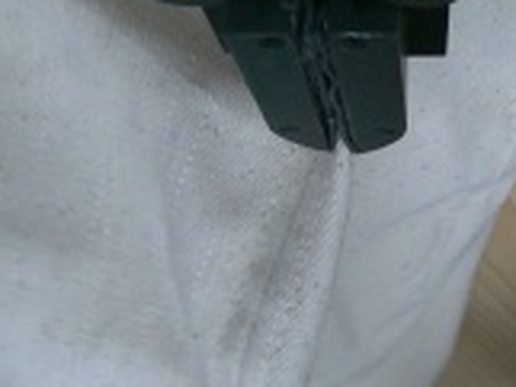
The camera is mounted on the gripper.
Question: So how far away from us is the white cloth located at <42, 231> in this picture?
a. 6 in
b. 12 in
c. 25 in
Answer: a.

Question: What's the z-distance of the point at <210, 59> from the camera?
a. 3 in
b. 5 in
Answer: b.

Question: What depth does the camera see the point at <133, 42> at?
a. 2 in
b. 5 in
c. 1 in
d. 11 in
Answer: b.

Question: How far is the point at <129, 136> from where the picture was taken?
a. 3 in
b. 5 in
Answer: b.

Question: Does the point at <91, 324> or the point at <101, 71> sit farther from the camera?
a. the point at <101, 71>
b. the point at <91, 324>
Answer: b.

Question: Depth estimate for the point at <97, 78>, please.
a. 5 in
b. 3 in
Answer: a.

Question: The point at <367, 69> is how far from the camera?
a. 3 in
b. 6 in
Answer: a.

